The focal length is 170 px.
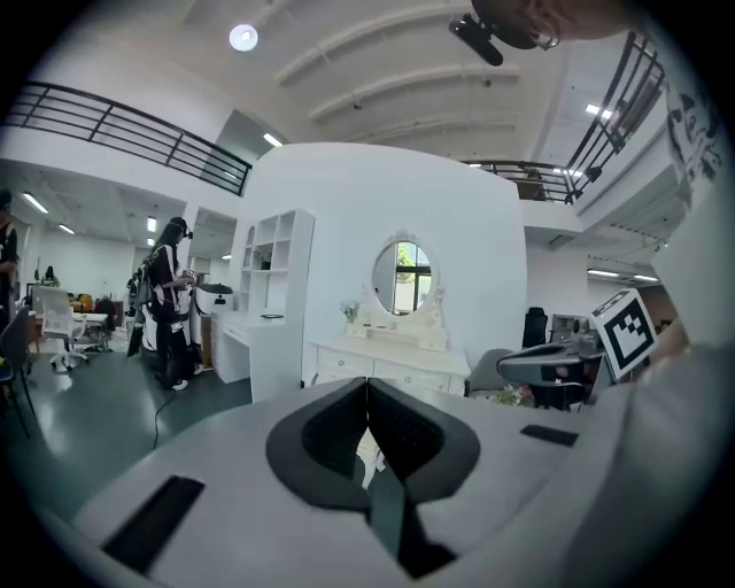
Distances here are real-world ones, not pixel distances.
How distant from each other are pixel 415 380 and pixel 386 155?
6.300ft

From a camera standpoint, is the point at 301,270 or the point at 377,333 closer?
the point at 377,333

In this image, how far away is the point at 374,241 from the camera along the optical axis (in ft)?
4.653

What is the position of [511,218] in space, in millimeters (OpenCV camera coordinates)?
(1064, -555, 1006)

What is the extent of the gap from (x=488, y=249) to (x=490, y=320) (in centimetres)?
50.2

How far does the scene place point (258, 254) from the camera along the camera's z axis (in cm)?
179.7

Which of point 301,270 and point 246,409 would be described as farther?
point 301,270

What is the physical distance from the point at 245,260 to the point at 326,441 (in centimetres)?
238.9

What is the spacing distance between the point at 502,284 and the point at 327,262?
1.455 metres

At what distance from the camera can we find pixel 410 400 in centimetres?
7.5

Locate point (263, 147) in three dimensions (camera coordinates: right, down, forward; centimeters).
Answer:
(-258.6, -363.5, 314.5)

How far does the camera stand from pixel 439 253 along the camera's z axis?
1202mm

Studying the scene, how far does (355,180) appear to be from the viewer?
155.8cm

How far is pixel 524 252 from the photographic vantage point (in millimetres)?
967

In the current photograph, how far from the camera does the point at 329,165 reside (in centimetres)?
173.8

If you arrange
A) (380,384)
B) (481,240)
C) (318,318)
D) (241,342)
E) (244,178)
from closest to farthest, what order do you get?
1. (380,384)
2. (481,240)
3. (241,342)
4. (318,318)
5. (244,178)

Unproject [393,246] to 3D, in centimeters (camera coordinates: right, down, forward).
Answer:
(20.5, -38.1, 135.4)

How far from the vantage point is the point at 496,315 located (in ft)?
3.365

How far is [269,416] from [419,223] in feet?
4.678

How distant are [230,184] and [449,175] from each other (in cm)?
384.1

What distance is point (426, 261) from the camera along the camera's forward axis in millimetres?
1236

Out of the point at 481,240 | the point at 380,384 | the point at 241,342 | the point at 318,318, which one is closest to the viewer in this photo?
the point at 380,384
